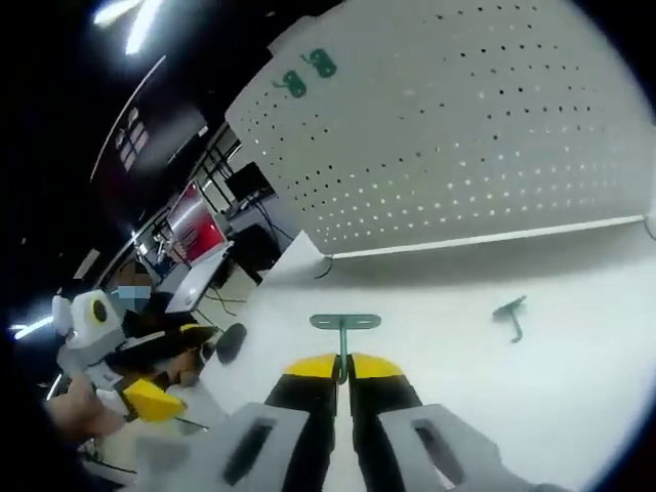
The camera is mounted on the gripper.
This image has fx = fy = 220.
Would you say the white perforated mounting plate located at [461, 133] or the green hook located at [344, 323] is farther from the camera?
the white perforated mounting plate
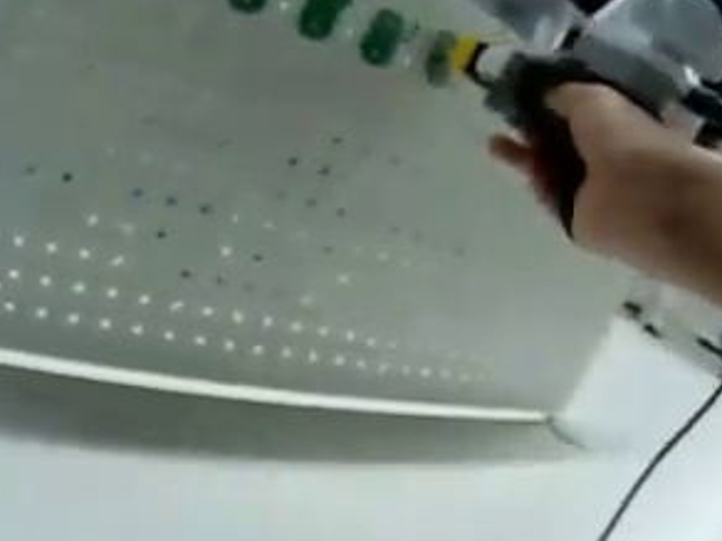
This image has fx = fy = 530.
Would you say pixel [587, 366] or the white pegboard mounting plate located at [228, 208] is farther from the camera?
pixel [587, 366]
